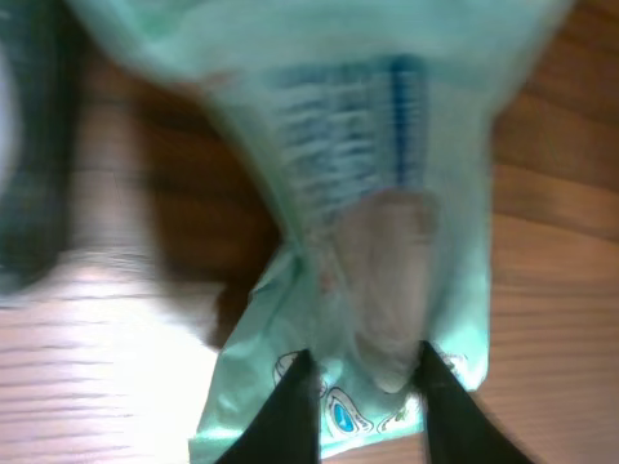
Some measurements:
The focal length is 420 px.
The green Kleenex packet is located 2.6 inches from the end effector's fingertips.
